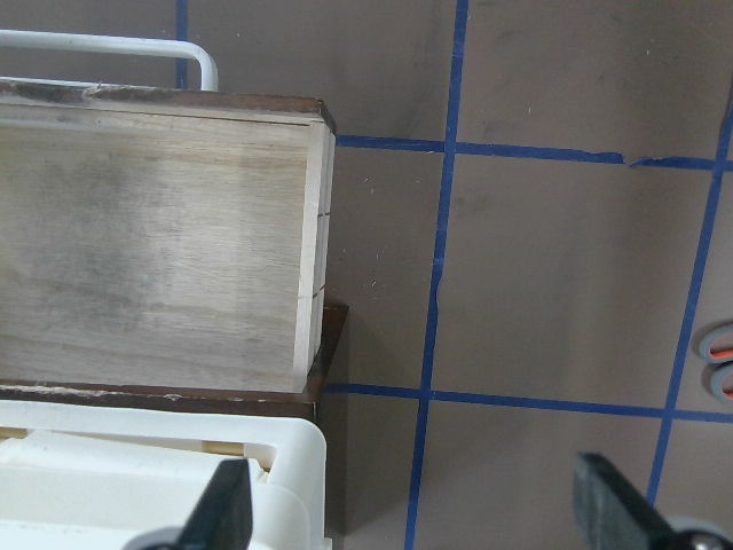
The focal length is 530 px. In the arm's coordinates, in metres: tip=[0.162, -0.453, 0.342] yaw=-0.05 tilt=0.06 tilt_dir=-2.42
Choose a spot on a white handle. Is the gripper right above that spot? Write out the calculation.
White handle: pixel (16, 39)
Going straight down, the gripper lands at: (400, 283)
Gap right in the picture ≈ -0.242 m
Gap up in the picture ≈ 0.185 m
Picture right, in the arm's axes = (cos(yaw), sin(yaw)) = (cos(-0.05), sin(-0.05)) = (0.999, -0.050)
Picture up, in the arm's axes = (-sin(yaw), cos(yaw)) = (0.050, 0.999)
Move = gap right × picture right + gap up × picture up = -0.242 × (0.999, -0.050) + 0.185 × (0.050, 0.999) = (-0.233, 0.197) m
Goal = tip + move = (0.162, -0.453) + (-0.233, 0.197) = (-0.071, -0.256) m
Distance to move = √((-0.233)² + 0.197²) = 0.305 m
Lined up (within 0.02 m)? 0.305 ≥ 0.02, so no
